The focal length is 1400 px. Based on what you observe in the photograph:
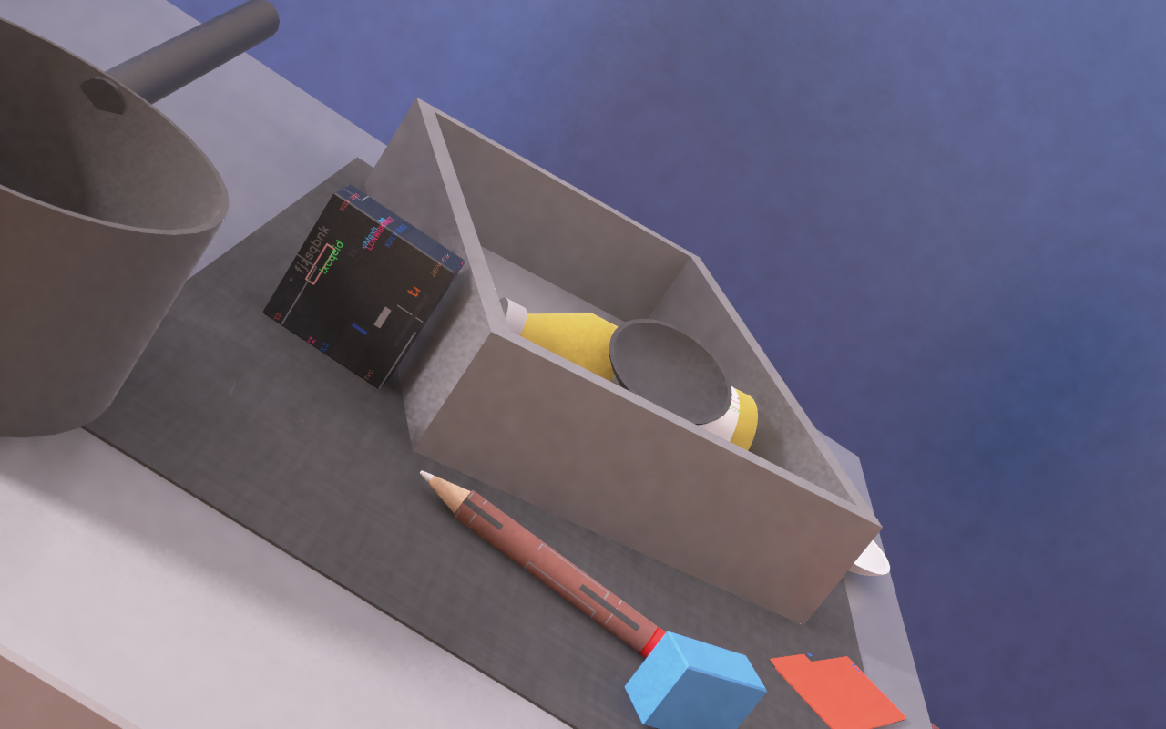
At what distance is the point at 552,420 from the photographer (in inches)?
27.82

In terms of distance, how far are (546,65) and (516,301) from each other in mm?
2233

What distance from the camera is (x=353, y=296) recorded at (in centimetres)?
72.3

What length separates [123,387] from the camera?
1.930 ft

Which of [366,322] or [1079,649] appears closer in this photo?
[366,322]

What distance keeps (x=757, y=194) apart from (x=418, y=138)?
225.5cm

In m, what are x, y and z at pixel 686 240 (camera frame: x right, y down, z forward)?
(0.235, -0.283, 3.187)

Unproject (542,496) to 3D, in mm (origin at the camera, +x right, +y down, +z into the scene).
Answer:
(-21, 68, 727)

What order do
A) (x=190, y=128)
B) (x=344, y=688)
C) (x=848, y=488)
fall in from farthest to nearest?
(x=190, y=128), (x=848, y=488), (x=344, y=688)

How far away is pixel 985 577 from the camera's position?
3281 mm

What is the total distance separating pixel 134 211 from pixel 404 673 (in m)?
0.234

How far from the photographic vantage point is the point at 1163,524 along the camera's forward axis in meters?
3.185

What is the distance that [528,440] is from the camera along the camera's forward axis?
0.709 m

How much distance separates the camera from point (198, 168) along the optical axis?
58.7cm

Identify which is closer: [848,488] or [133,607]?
[133,607]

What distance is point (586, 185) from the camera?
125.61 inches

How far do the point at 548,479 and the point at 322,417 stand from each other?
12.4 cm
